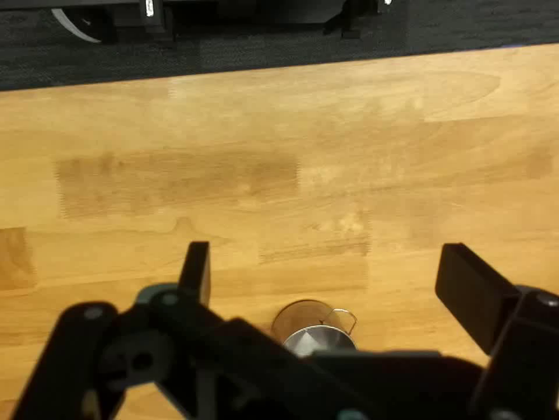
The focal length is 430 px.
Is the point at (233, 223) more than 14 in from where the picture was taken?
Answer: yep
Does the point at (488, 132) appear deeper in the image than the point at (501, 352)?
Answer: yep
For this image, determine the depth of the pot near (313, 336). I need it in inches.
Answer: about 19.9 in
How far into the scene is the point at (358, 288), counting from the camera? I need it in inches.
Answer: about 21.2 in
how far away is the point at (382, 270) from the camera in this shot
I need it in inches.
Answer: about 21.1 in
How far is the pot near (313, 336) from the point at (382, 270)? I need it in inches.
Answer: about 4.6 in
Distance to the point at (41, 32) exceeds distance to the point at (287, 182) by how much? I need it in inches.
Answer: about 23.7 in
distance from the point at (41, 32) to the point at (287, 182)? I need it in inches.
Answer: about 38.8 in
